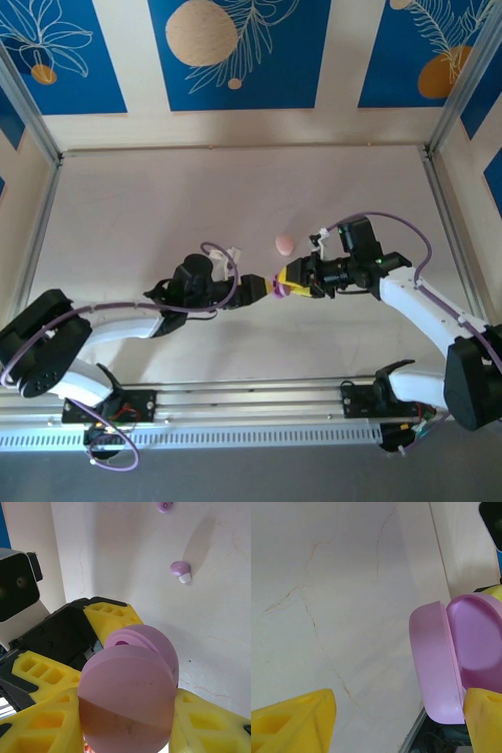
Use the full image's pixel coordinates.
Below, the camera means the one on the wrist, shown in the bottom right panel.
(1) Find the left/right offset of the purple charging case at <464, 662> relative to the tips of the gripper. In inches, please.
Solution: Right: 1.3 in
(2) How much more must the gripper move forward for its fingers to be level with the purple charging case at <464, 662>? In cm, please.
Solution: Approx. 2.1 cm
